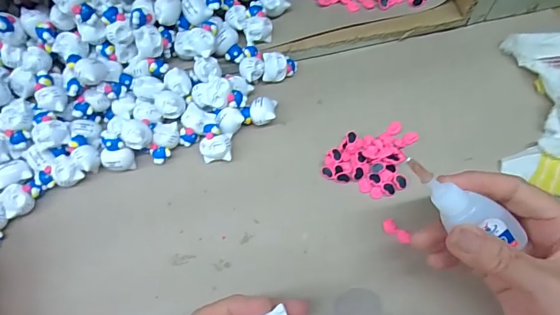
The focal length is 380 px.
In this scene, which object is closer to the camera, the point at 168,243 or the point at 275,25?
the point at 168,243

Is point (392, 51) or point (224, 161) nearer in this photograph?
point (224, 161)

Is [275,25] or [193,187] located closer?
[193,187]

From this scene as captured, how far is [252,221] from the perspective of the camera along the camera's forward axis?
0.298 m

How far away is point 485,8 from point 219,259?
0.328 m

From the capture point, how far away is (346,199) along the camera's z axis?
0.988 feet

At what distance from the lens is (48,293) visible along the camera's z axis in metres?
0.290

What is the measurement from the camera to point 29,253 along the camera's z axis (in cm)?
30.4

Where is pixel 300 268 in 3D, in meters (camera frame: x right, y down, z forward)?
(0.015, 0.082, 0.282)

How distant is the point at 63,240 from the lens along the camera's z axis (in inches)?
12.14

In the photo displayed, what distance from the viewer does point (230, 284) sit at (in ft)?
0.917

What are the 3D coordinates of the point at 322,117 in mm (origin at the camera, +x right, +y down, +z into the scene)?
(37, -35, 335)

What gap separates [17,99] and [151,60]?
0.119 meters

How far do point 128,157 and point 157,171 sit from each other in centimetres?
2.5

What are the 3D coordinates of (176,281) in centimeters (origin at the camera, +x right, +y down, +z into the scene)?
(-7.6, 9.2, 28.3)

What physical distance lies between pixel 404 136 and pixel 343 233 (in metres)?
0.097

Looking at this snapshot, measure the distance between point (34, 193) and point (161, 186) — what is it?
10.0 cm

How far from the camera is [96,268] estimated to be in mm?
296

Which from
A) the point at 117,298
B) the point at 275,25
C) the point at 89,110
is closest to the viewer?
the point at 117,298

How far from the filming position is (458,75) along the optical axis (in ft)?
1.154

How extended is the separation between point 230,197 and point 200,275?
6.4 centimetres

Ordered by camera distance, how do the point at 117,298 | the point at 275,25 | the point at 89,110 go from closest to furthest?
the point at 117,298, the point at 89,110, the point at 275,25

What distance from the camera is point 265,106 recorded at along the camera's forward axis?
1.044ft
